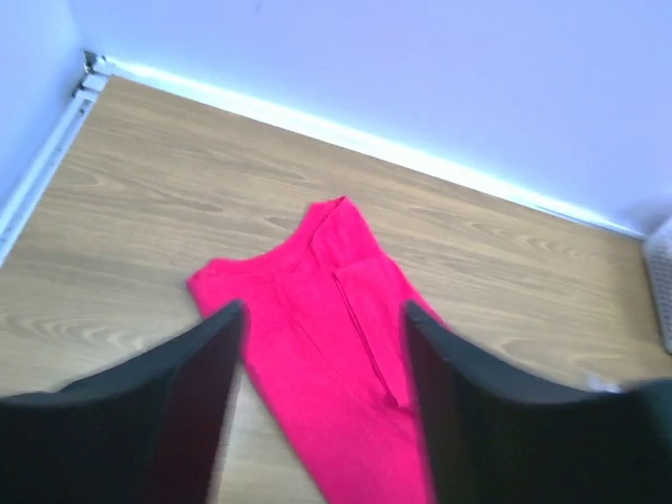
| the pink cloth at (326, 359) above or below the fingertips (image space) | below |
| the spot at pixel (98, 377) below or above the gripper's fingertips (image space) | below |
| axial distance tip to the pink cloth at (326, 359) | 11 centimeters |
